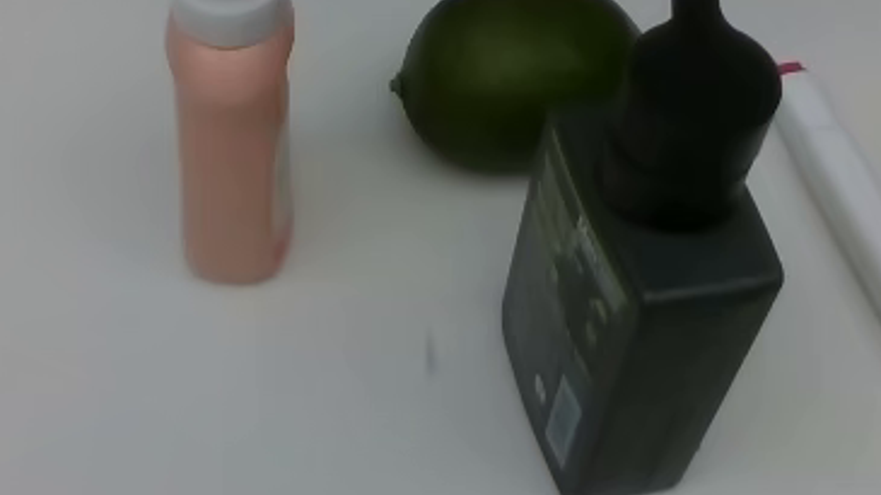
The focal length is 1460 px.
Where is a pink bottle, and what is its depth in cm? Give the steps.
Pixel: (235, 112)
Edge pixels: (177, 108), (288, 108)
Size in the image = 288 - 177 = 111 px
True size ≈ 2.9 cm
Distance = focal length * true size / size in the image = 1460 * 2.9 / 111 = 38.1 cm
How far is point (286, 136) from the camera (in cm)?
39.6
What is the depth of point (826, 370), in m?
0.42
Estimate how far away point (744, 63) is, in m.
0.29
